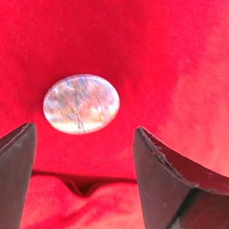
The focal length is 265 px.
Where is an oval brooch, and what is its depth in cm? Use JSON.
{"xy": [80, 103], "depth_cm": 15.3}
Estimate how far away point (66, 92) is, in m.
0.15
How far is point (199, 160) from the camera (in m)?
0.21
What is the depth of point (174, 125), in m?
0.18
